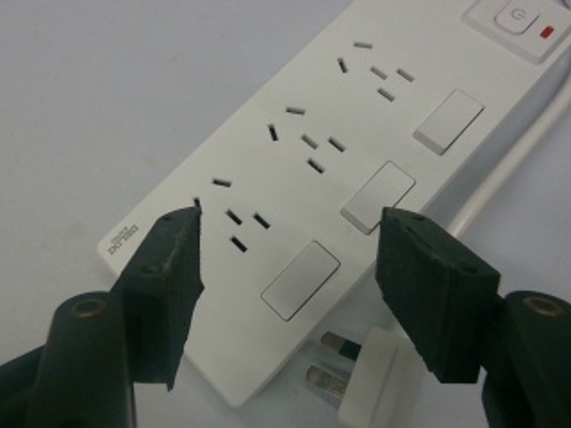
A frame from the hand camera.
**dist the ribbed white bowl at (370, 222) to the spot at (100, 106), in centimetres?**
Not in view.

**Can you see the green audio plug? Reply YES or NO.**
NO.

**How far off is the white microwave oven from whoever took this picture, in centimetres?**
Not in this picture.

**Quick one: depth of the white plug, in centimetres?**
12.8 cm.

**How much is the distance from the spot at (482, 170) to the spot at (534, 191), in centimetres?**
2.3 cm.

**Does the red indicator sit beyond the 10 cm mark from the camera? Reply YES or NO.**
YES.

